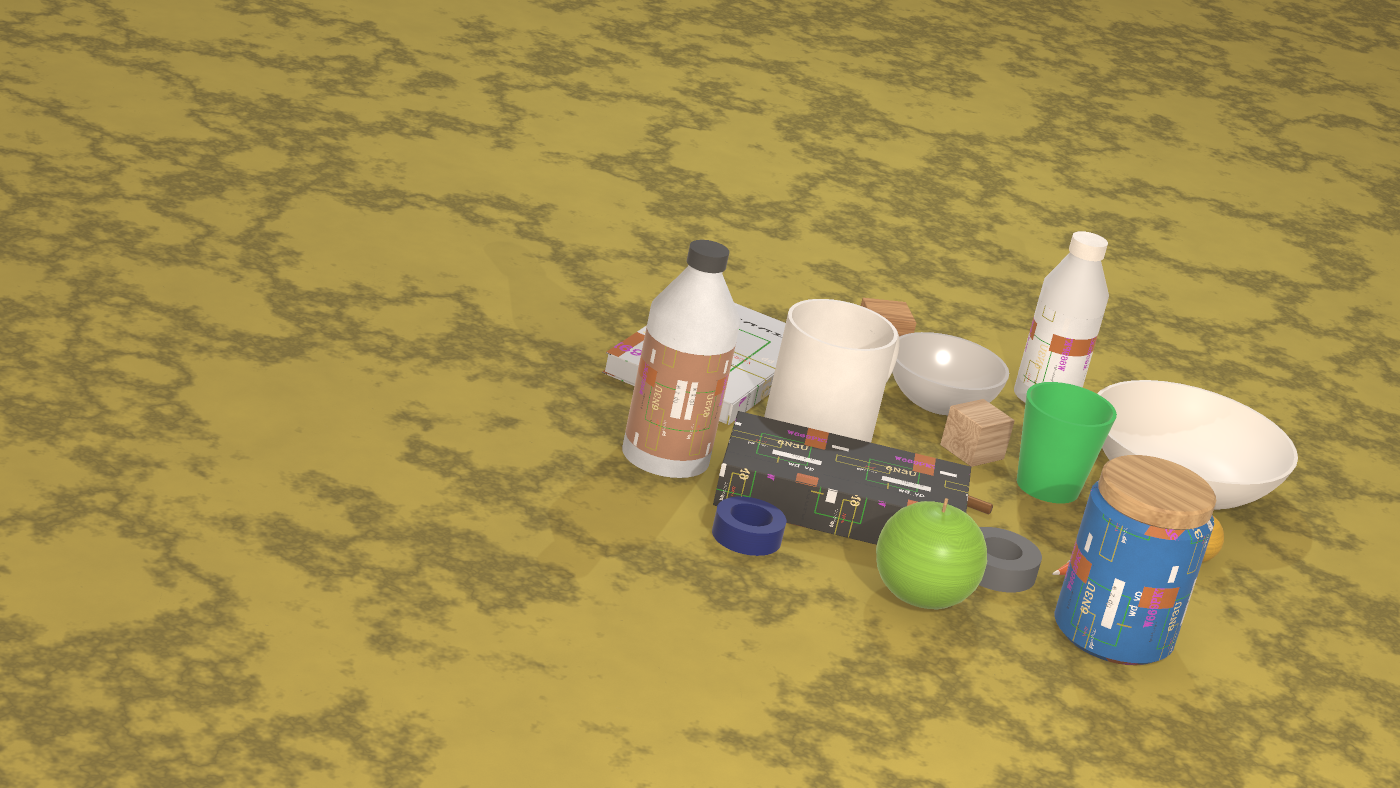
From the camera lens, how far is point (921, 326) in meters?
2.311

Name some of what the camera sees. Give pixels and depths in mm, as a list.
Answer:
- bottle (1066, 317): 2168 mm
- cup (1061, 439): 2026 mm

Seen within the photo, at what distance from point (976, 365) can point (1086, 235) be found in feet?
0.469

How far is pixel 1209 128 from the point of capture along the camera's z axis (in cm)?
294.1

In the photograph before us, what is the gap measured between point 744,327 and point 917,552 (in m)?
0.412

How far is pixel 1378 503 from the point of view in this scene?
85.49 inches

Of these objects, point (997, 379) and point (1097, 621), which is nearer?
point (1097, 621)

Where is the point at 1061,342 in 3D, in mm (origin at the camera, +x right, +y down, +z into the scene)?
(302, -43, 2179)

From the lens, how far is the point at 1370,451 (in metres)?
2.259

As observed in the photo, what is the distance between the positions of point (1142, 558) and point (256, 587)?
0.609 m

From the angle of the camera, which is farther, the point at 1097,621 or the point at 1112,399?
the point at 1112,399

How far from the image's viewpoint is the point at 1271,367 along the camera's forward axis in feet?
7.805

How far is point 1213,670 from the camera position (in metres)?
1.877

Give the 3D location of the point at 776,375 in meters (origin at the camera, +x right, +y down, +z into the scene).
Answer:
(0.060, -0.015, 2.057)

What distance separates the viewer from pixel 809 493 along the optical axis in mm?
1935

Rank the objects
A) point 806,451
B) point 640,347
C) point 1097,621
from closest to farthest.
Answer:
point 1097,621
point 806,451
point 640,347

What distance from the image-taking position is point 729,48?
9.416 feet

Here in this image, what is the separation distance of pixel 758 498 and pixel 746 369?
0.674ft
